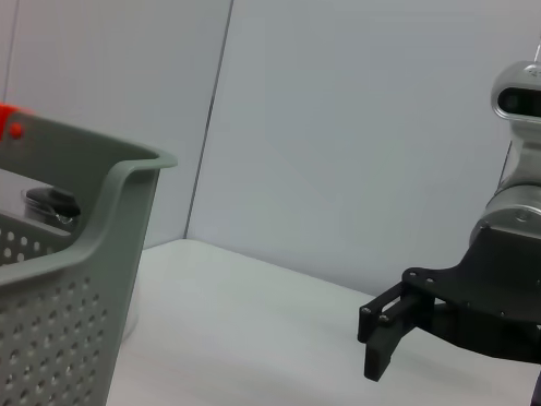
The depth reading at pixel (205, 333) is 62.2 cm.
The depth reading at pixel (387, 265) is 86.8 cm.
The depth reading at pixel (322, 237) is 88.8 cm.
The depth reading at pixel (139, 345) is 56.3 cm.
